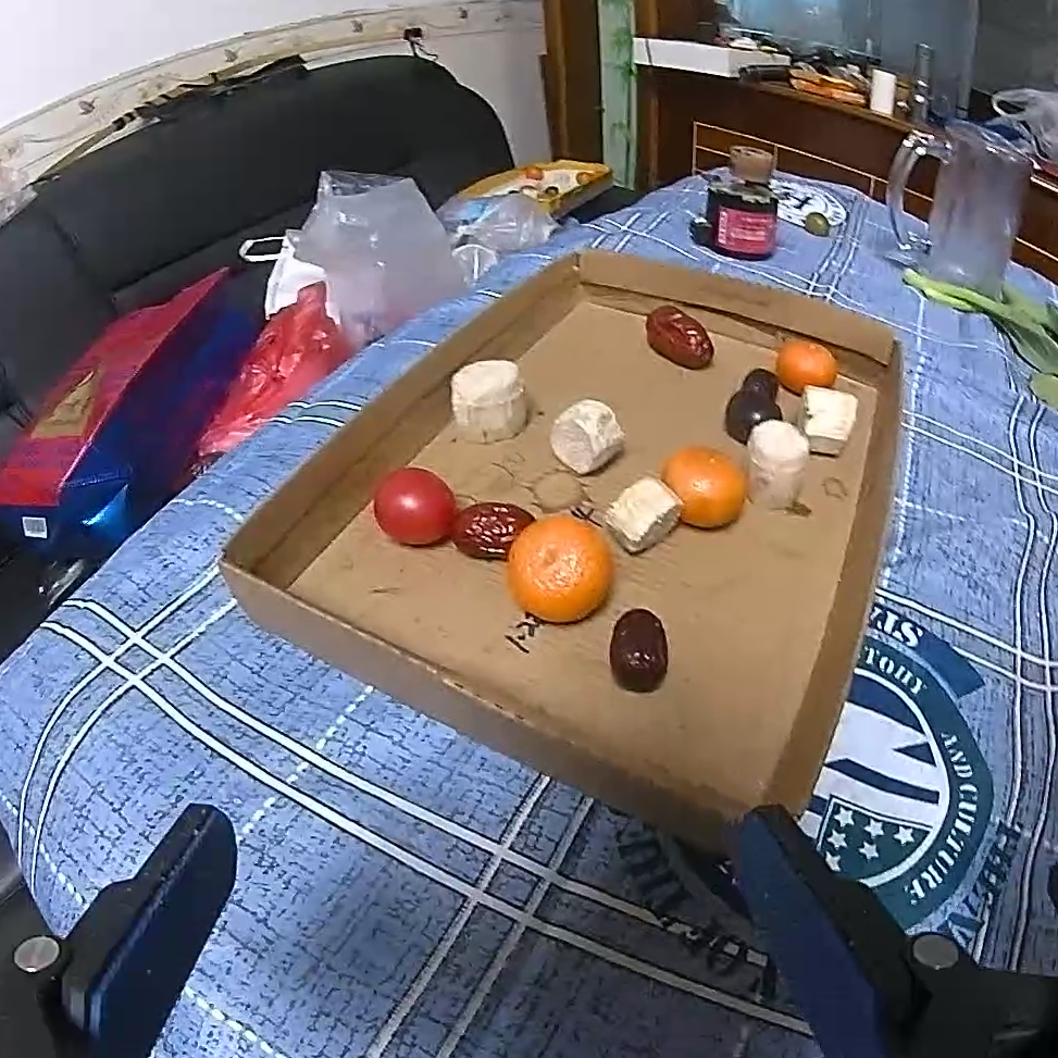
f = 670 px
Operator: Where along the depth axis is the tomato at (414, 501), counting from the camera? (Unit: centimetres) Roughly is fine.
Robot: around 25 cm
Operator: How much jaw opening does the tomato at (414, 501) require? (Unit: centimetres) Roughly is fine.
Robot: around 3 cm
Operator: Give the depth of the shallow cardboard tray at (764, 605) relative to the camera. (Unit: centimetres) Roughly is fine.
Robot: around 23 cm
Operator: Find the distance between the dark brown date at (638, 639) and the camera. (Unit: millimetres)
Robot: around 209 mm
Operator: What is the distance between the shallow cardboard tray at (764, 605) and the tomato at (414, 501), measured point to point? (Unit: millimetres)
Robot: around 136 mm
